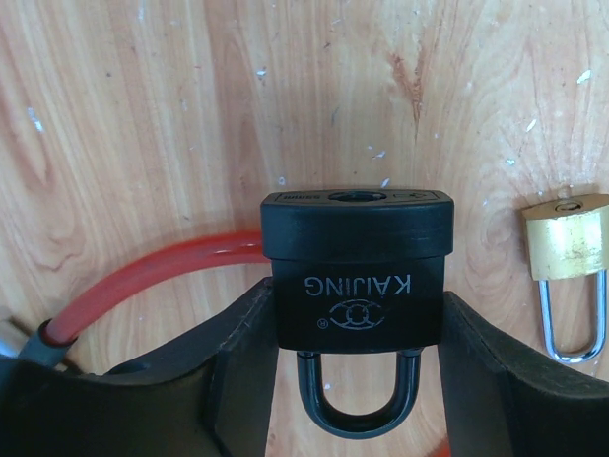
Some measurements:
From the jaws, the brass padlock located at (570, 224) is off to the right as seen in the photo.
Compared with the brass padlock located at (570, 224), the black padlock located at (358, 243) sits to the left in the photo.
